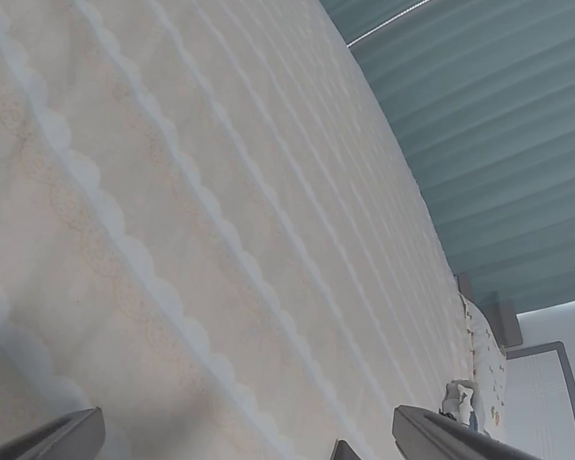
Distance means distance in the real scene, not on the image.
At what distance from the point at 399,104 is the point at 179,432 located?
5.179ft

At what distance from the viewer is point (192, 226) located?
7.93 inches

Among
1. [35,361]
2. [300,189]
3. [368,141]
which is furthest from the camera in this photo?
[368,141]

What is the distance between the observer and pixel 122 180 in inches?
6.60

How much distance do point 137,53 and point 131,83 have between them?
0.036 meters

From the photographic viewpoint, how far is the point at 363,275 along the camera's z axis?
1.393 feet

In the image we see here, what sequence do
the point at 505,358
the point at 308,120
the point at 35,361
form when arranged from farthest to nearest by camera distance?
the point at 505,358 > the point at 308,120 > the point at 35,361

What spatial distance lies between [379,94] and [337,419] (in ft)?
4.858

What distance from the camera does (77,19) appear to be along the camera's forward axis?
170mm

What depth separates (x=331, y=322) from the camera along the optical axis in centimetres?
31.1

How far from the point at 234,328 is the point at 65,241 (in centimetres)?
11.9

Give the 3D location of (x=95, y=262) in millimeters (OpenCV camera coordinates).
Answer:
(-95, 15, 139)

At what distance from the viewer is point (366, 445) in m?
0.299

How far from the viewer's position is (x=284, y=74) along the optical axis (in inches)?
17.07

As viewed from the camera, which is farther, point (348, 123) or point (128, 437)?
point (348, 123)

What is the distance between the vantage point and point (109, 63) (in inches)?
7.26

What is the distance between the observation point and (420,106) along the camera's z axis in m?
1.402

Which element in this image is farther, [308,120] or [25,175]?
[308,120]

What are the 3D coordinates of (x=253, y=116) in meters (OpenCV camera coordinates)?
(-0.033, -0.118, 0.318)

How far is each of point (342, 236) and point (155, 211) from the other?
266 millimetres

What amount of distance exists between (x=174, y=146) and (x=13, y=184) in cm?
11.4

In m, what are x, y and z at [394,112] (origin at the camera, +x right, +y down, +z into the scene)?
(0.513, -0.559, 1.453)

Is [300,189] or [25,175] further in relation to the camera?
[300,189]
